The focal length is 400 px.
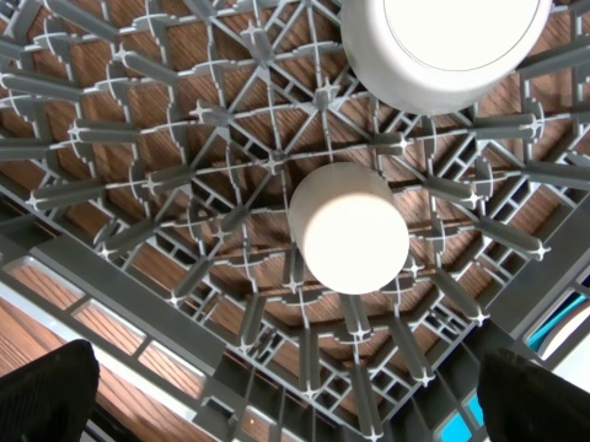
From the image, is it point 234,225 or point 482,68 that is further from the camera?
point 234,225

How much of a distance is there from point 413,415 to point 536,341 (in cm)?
11.5

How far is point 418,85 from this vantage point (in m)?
0.23

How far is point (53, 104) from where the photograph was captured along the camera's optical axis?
313 millimetres

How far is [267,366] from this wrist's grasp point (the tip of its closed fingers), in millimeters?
263

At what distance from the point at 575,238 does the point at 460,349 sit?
122 millimetres

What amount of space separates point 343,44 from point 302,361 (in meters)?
0.23

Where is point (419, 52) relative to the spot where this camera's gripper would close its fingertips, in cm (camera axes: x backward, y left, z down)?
(-12.1, -7.0, -12.5)

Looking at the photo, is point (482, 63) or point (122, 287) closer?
point (482, 63)

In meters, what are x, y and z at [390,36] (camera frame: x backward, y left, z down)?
(-0.215, -0.051, -0.100)

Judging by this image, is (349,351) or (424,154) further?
(349,351)

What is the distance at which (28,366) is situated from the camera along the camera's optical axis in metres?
0.07

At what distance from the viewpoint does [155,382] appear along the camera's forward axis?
0.26m

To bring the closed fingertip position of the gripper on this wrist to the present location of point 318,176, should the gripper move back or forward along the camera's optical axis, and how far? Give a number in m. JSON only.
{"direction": "forward", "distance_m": 0.174}

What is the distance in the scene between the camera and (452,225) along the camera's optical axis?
12.43 inches

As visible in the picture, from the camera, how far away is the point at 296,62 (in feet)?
0.98

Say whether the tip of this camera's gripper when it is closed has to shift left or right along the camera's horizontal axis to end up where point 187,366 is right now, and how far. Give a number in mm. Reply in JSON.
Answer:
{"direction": "left", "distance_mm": 77}

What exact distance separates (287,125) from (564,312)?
26.7 cm

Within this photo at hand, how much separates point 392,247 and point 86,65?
0.27 metres

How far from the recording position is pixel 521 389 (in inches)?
3.11

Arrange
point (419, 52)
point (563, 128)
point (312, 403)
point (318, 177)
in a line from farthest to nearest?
point (312, 403) → point (563, 128) → point (318, 177) → point (419, 52)

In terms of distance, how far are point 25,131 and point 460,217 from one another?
0.36 metres

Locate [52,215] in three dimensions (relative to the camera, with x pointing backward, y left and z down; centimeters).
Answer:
(-32.0, 19.8, -0.5)

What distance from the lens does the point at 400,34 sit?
0.21 metres

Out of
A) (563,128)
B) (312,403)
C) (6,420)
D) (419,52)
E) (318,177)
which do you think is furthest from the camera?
(312,403)

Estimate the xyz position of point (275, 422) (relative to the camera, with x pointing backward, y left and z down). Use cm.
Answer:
(-30.0, 1.4, 15.3)

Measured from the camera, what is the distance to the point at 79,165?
1.058 feet
